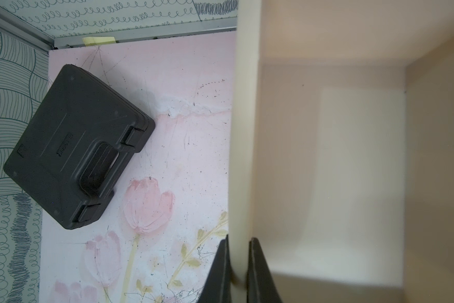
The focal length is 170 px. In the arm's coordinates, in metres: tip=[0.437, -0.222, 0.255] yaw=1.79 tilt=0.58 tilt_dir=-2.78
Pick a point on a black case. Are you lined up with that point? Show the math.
Black case: pixel (87, 131)
Where the gripper would land: (238, 250)
Gap right in the picture ≈ -0.284 m
Gap up in the picture ≈ 0.105 m
Picture right, in the arm's axes = (cos(yaw), sin(yaw)) = (cos(1.79), sin(1.79)) = (-0.217, 0.976)
Picture up, in the arm's axes = (-sin(yaw), cos(yaw)) = (-0.976, -0.217)
Move = gap right * picture right + gap up * picture up = -0.284 * (-0.217, 0.976) + 0.105 * (-0.976, -0.217) = (-0.041, -0.300) m
Target = tip + move = (0.437, -0.222) + (-0.041, -0.300) = (0.396, -0.522) m
Distance to move = sqrt((-0.041)^2 + (-0.300)^2) = 0.303 m
Lined up (within 0.02 m)? 0.303 >= 0.02, so no
